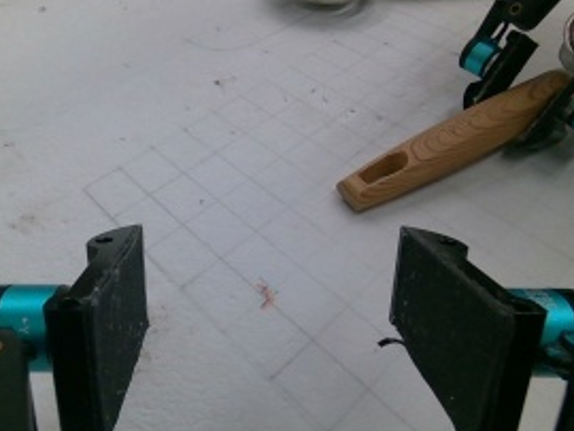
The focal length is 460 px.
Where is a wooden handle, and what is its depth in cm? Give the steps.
Position in the image: (462, 139)
Edge pixels: (446, 119), (469, 163)
Size in the image = sqrt((469 - 446)^2 + (163 - 119)^2) = 50 px
Actual size ≈ 2.1 cm
Depth = focal length * actual size / size in the image = 460 * 2.1 / 50 = 19.3 cm
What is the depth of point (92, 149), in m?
0.223
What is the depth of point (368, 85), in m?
0.249
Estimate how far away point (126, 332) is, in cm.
9.0
